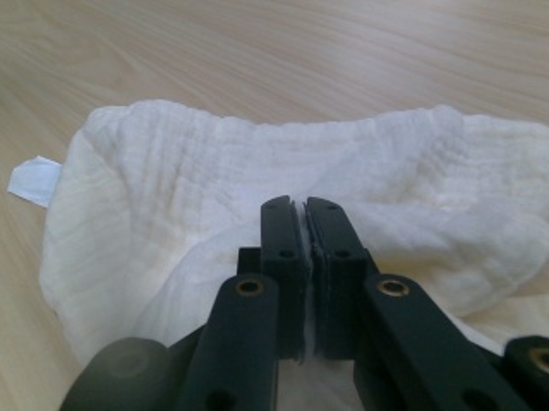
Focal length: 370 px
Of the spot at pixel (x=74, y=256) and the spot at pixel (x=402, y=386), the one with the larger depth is the spot at pixel (x=74, y=256).
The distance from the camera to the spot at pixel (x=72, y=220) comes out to 6.5 inches.
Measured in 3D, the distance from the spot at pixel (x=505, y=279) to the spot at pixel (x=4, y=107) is 12.3 inches.
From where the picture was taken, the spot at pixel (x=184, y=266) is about 5.3 inches away.
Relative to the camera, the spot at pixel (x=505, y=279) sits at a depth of 4.2 inches.
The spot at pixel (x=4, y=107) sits 10.1 inches from the camera.
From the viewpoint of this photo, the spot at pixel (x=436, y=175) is 5.7 inches away.
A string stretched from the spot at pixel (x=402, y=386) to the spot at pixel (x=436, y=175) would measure 4.3 inches.
